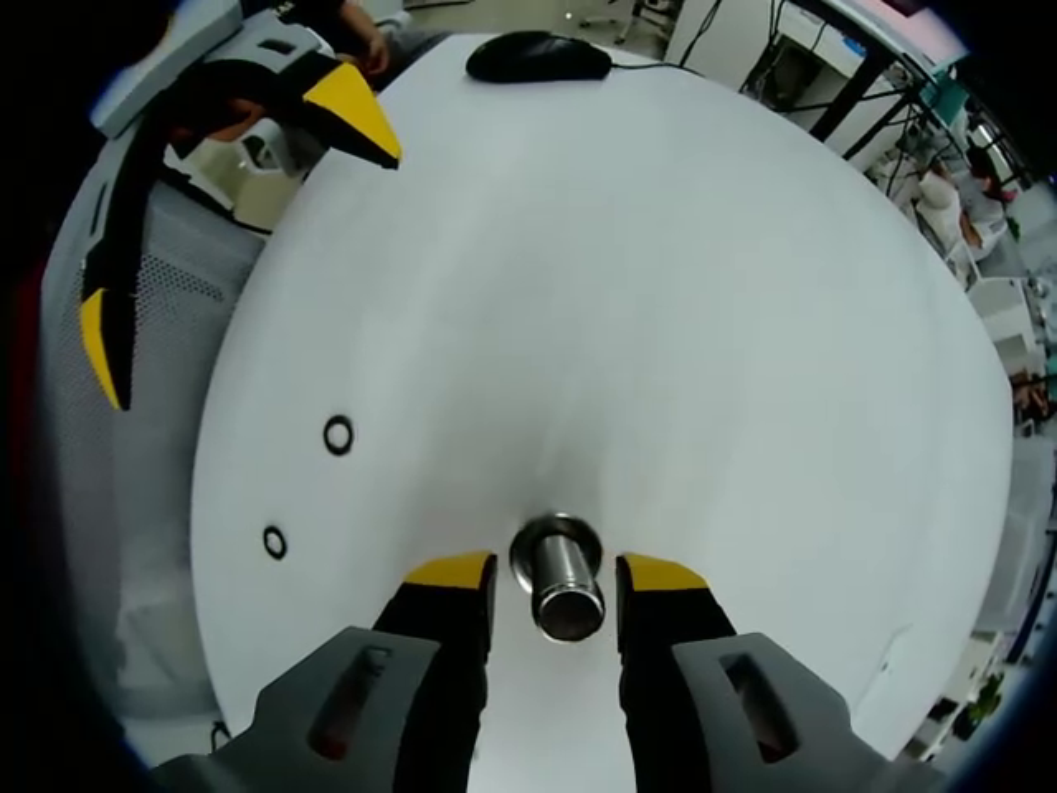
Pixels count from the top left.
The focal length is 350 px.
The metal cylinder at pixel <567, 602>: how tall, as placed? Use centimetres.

6.8 centimetres

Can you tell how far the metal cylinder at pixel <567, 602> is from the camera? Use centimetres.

7.6 centimetres

